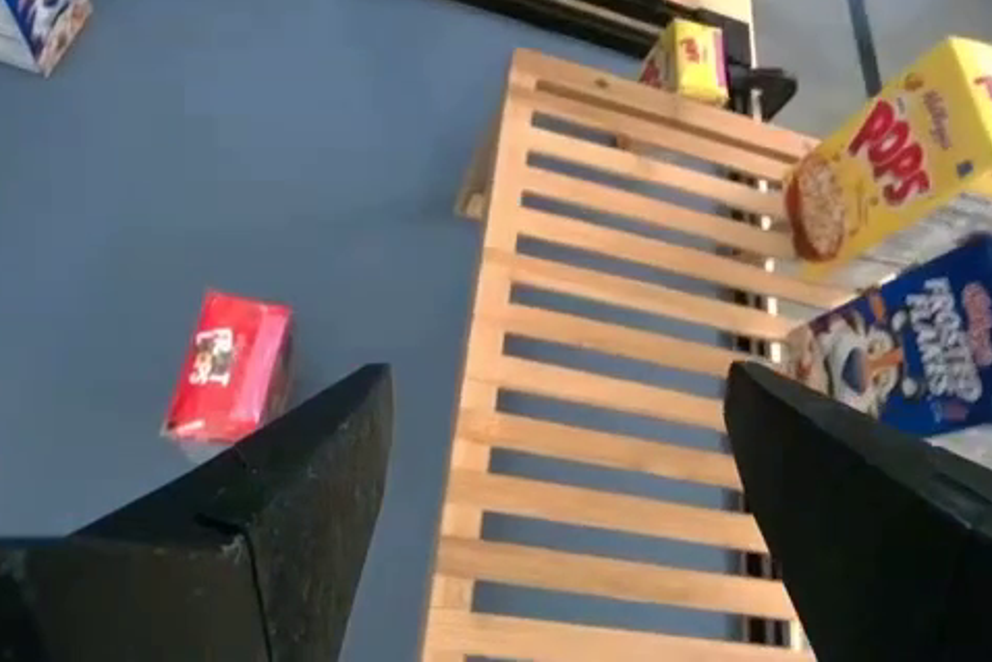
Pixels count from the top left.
Query: Estimate the gripper-frame move that brings the fingertips to the yellow cereal box at x=943, y=154. Answer in centimetres.
Result: Right: 18.5 cm; up: 0.5 cm; forward: 21.0 cm.
Query: how far ahead along the gripper direction is the blue cereal box at x=953, y=351
Answer in centimetres.
Result: About 13.9 cm.
Query: How far left or right should I steer the arm to line up with the red cereal box at x=233, y=384? Answer in centimetres.
Result: Left: 14.2 cm.
